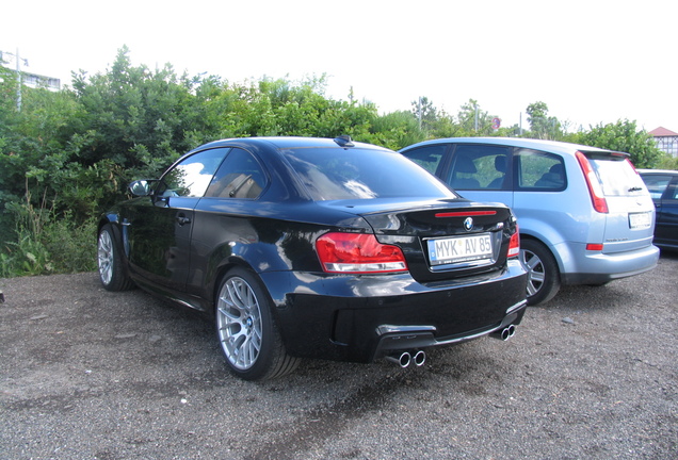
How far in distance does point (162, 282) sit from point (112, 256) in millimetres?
1342

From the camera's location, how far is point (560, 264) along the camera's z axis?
5.20 meters

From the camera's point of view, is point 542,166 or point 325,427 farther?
point 542,166

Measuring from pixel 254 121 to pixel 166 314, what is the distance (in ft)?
19.2

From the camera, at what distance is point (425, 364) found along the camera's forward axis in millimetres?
3760

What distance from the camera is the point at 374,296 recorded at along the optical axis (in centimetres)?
281

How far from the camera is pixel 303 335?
9.86 feet

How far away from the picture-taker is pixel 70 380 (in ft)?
11.2

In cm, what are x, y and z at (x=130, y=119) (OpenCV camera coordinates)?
(-285, -151, 757)

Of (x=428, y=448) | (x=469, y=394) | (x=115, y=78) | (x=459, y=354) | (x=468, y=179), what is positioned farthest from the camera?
(x=115, y=78)

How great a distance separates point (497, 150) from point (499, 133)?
21.3 meters

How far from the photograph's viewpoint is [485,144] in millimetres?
6027

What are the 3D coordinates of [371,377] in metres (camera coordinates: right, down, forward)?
(0.21, 0.95, 3.54)

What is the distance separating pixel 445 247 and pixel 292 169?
1.08 meters

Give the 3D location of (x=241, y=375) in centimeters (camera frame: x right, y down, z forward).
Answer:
(-60, 90, 341)

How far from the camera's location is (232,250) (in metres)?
3.40

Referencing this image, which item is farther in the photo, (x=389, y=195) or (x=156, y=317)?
(x=156, y=317)

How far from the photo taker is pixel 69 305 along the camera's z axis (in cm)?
518

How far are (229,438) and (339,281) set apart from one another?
3.08 ft

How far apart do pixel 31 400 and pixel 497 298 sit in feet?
8.95

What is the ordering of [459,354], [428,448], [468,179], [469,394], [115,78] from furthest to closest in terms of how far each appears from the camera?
1. [115,78]
2. [468,179]
3. [459,354]
4. [469,394]
5. [428,448]

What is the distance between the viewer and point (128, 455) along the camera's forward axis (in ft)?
8.35
